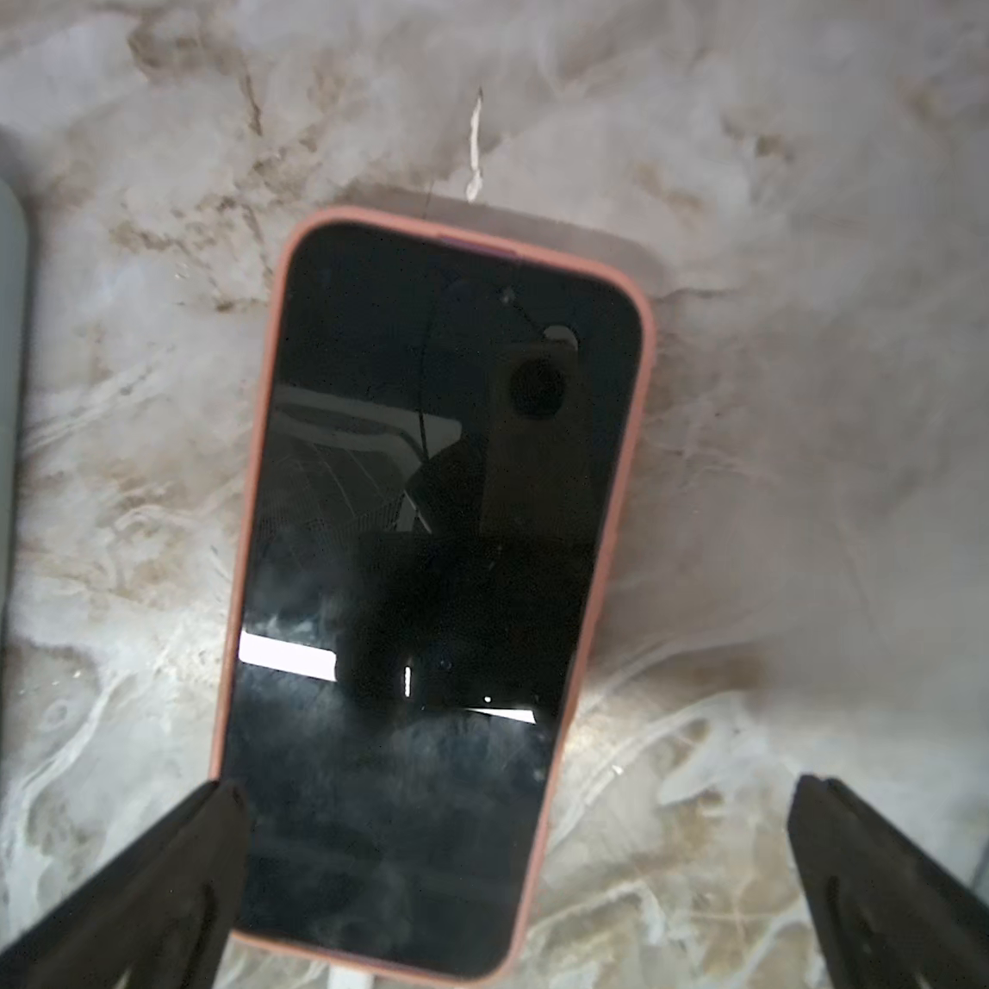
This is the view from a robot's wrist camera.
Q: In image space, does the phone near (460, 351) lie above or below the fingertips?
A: above
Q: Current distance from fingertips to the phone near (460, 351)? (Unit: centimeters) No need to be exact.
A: approximately 8 centimeters
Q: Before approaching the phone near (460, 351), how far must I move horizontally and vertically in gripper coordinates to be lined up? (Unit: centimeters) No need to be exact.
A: left: 1 centimeter; up: 6 centimeters
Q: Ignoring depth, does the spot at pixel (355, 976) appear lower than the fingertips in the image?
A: yes
